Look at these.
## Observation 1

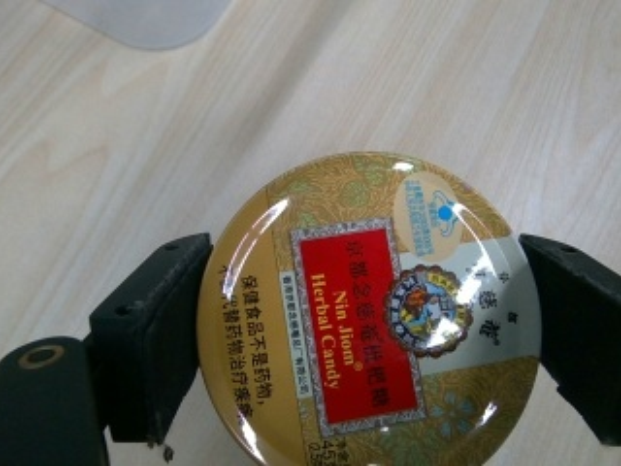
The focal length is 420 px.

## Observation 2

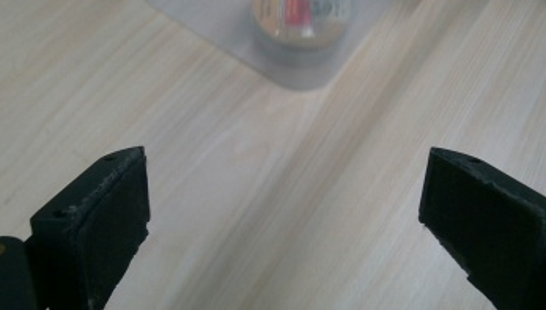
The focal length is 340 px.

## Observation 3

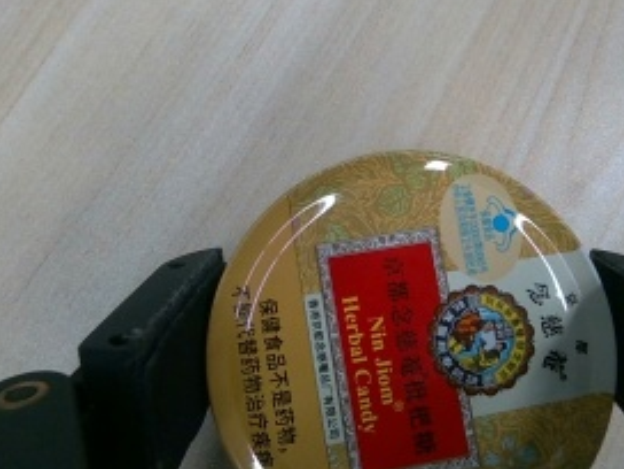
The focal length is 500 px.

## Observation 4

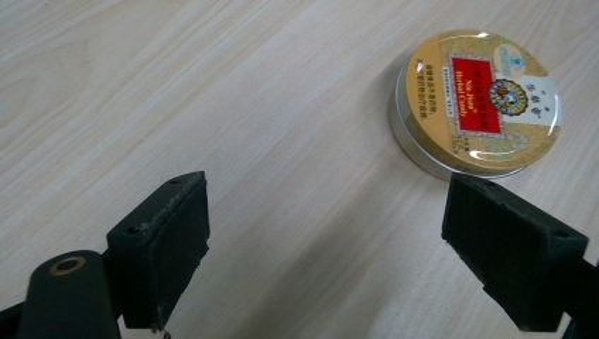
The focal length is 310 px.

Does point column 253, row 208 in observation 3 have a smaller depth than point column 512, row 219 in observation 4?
no
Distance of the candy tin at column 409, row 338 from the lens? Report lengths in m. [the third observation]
~0.083 m
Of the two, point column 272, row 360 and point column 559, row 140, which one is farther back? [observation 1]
point column 559, row 140
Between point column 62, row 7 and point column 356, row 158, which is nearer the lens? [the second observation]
point column 356, row 158
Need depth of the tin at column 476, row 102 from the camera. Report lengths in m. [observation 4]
~0.132 m
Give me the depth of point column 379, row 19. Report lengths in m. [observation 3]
~0.119 m
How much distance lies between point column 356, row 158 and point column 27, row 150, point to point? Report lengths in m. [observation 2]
~0.215 m
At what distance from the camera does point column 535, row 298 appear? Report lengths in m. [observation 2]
~0.069 m
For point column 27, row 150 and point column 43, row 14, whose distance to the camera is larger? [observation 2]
point column 43, row 14
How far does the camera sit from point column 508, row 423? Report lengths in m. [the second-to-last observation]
~0.080 m
